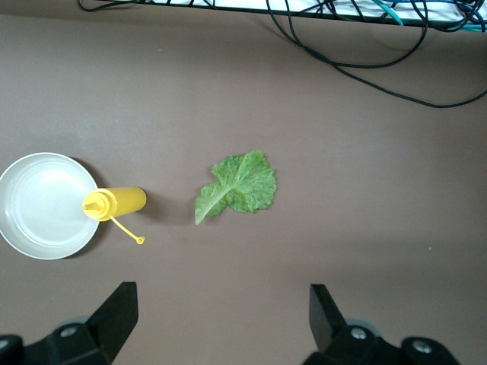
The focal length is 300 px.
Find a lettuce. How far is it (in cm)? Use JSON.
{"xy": [237, 186], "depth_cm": 54.2}
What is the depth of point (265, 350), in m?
0.573
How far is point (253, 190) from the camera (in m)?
0.547
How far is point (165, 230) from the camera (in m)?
0.566
